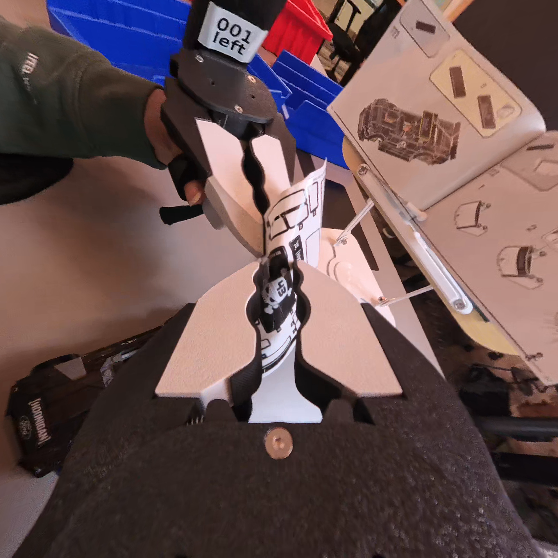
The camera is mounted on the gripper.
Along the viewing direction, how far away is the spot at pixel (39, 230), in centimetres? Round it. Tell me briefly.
The spot at pixel (39, 230) has a depth from the camera of 23cm.
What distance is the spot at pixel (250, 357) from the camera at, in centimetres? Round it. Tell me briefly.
Looking through the camera, the spot at pixel (250, 357) is about 7cm away.
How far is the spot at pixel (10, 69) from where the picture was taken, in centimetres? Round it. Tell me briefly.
The distance between the lens and the spot at pixel (10, 69) is 18cm.
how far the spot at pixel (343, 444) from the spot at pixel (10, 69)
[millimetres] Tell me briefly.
Going straight from the spot at pixel (343, 444) to the spot at pixel (10, 69) covers 328mm.
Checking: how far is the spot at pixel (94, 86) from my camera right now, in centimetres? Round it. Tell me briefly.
The spot at pixel (94, 86) has a depth from the camera of 19cm.
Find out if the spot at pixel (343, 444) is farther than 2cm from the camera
Yes
